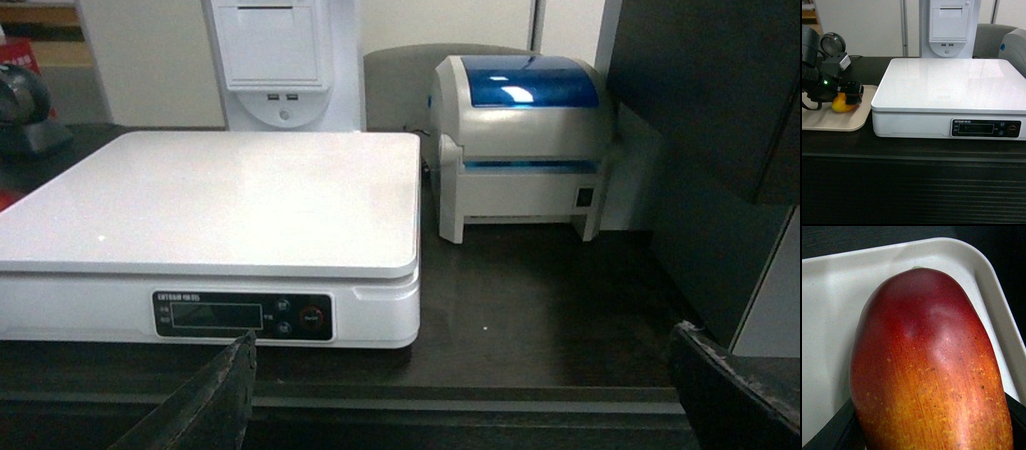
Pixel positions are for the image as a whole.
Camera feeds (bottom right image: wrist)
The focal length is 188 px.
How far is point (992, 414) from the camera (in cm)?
6.0
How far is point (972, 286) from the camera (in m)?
0.126
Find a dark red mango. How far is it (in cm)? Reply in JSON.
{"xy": [927, 366], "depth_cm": 6.1}
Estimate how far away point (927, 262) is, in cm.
12.8
